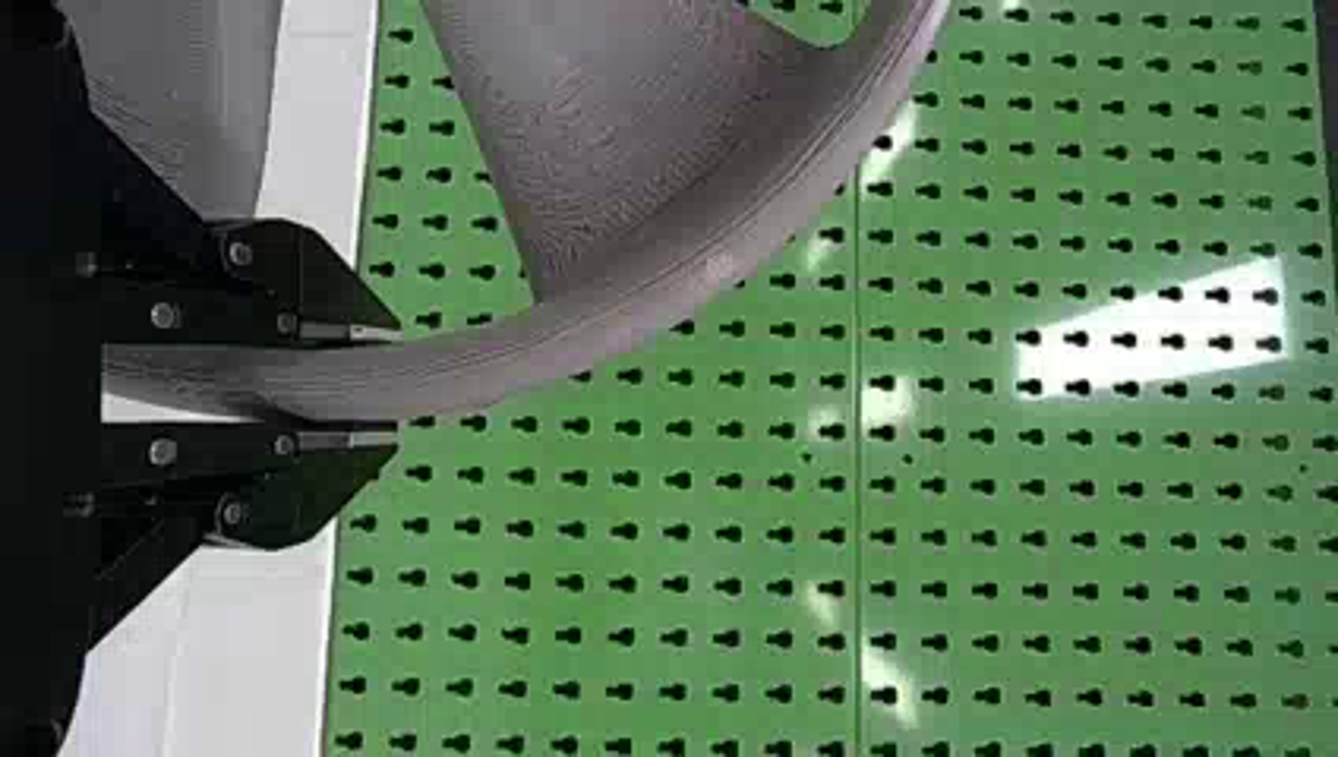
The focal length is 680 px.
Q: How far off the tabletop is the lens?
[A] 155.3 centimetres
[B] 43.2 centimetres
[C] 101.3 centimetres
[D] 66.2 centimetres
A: D
